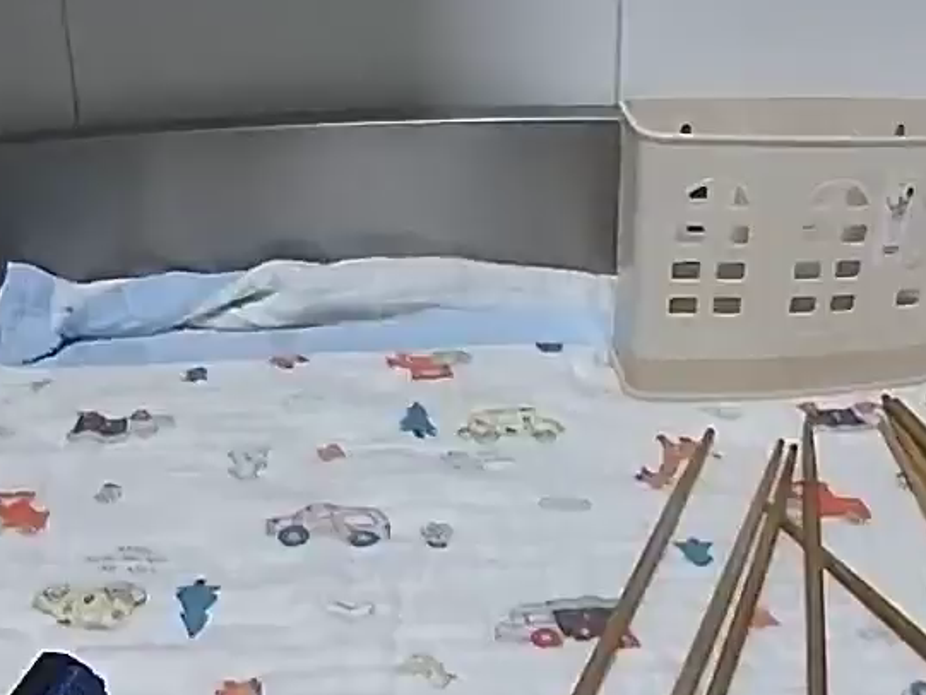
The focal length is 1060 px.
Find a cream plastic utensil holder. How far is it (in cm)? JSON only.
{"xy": [793, 243], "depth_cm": 50.1}
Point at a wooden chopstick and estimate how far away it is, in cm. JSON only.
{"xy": [622, 622], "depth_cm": 39.7}
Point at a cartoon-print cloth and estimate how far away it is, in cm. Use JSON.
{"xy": [336, 584], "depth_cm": 41.6}
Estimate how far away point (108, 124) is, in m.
0.598
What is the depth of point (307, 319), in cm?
60.0
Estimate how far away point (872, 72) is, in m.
0.614
